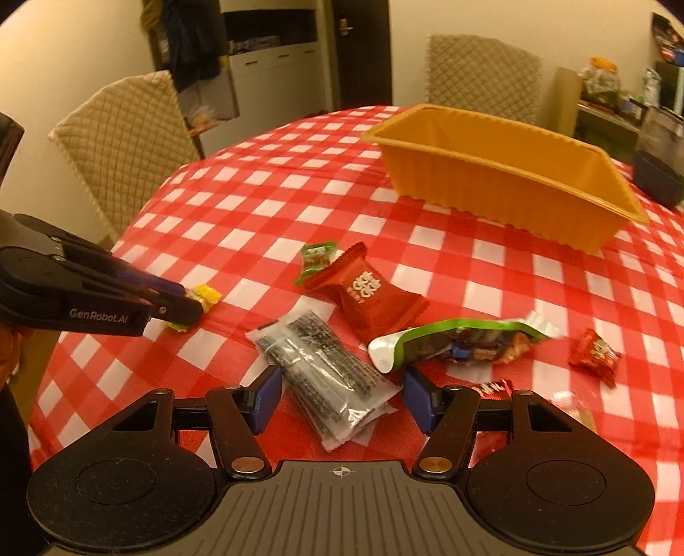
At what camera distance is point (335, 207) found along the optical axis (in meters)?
0.308

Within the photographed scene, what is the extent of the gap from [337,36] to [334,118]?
2.883m

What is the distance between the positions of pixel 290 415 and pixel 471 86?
121.0 centimetres

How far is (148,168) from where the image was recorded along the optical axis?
30.41 inches

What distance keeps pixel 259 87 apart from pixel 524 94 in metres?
1.971

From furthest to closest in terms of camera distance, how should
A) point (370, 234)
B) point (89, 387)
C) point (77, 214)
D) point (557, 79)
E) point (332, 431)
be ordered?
point (77, 214), point (557, 79), point (370, 234), point (89, 387), point (332, 431)

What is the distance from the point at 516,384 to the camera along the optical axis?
0.537 ft

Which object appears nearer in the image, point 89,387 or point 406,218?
point 89,387

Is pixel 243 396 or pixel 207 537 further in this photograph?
pixel 243 396

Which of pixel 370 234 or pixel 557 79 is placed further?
pixel 557 79

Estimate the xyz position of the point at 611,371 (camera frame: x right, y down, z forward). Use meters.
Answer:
(0.173, 0.049, 0.146)

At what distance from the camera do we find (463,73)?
883 millimetres

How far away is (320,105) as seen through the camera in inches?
110.30

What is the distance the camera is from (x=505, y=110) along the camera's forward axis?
35.63 inches

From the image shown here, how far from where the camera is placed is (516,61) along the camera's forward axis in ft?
2.517

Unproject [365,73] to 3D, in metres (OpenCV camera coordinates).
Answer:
(0.236, -2.179, 2.583)

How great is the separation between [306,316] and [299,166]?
0.255m

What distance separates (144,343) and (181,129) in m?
0.919

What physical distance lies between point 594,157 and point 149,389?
523 mm

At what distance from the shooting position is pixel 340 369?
162 millimetres

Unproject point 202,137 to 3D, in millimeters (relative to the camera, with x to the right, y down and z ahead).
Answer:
(-928, -1063, 1811)

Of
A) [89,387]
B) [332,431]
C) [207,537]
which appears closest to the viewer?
[207,537]

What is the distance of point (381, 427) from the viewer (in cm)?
15.6
